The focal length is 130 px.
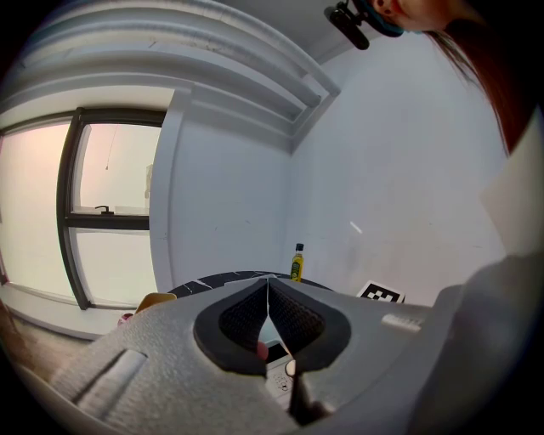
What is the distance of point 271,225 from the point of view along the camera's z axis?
42.90 inches

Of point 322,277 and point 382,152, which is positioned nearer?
point 382,152

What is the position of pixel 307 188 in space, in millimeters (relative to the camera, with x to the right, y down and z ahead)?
(290, -229, 1004)

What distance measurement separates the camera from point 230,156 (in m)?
0.832

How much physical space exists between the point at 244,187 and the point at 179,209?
0.460m

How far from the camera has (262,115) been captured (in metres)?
0.933

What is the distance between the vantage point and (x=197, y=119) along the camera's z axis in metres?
0.661

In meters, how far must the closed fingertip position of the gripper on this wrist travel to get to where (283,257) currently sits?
1.145

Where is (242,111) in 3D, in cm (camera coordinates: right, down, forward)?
(-22.5, -82.3, 83.2)

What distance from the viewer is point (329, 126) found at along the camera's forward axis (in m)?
0.820

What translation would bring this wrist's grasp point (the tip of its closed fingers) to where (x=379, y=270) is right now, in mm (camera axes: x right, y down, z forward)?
(591, 248, 446)

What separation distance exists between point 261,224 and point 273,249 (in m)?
0.267

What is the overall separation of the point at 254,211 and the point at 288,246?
453mm

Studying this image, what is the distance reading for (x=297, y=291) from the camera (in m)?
0.078

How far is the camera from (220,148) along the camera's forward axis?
2.574 ft

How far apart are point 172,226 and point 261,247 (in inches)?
26.64

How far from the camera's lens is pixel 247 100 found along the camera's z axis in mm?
839

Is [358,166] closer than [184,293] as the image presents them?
No

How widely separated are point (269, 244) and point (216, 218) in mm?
506

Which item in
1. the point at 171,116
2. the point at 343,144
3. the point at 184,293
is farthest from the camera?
the point at 343,144

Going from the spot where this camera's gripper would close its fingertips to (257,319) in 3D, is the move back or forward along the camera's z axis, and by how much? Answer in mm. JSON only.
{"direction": "back", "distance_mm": 30}

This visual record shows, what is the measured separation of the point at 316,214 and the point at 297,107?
1.025 metres

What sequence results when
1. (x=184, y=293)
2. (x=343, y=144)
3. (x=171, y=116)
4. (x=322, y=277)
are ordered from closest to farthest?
1. (x=184, y=293)
2. (x=171, y=116)
3. (x=343, y=144)
4. (x=322, y=277)

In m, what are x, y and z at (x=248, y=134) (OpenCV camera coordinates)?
(-0.175, -0.633, 0.887)

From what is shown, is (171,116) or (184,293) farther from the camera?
(171,116)

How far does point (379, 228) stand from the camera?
0.580m

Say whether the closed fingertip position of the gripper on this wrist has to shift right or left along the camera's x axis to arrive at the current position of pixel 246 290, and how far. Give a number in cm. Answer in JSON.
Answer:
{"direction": "left", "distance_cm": 2.5}
